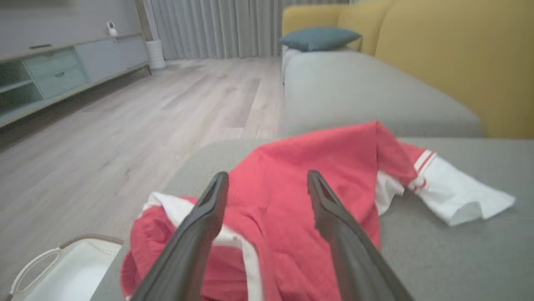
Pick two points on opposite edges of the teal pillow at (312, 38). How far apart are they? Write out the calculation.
Real size: about 62.0 cm
Edges: (279, 41), (360, 36)
Size in pixels = sqrt((360 - 279)^2 + (41 - 36)^2) = 81 px
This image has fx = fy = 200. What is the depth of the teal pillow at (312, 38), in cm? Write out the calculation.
Distance = focal length * real size / size in pixels = 200 * 62.0 / 81 = 153.1 cm
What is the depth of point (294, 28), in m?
2.425
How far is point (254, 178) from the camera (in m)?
0.254
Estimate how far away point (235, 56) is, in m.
3.420
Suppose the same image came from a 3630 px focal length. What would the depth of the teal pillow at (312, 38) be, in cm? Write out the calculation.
Distance = focal length * real size / size in pixels = 3630 * 62.0 / 81 = 2778.5 cm
